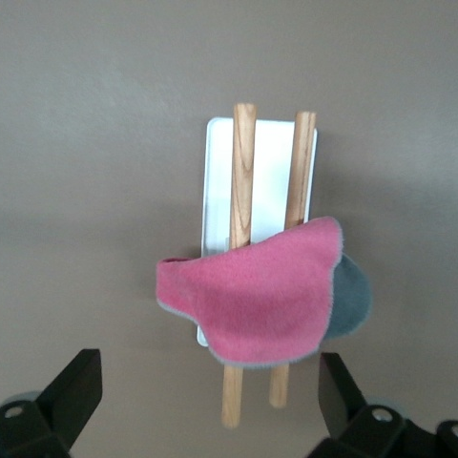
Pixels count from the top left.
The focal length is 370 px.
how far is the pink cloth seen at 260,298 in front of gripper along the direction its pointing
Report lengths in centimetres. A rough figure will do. 9 centimetres
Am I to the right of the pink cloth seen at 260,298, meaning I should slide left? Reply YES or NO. NO
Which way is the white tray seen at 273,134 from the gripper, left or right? Right
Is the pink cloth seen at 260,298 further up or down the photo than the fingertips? Up
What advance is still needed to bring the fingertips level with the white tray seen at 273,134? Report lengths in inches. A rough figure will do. 8 inches
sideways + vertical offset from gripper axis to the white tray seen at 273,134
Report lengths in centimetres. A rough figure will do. Right 5 centimetres; up 14 centimetres
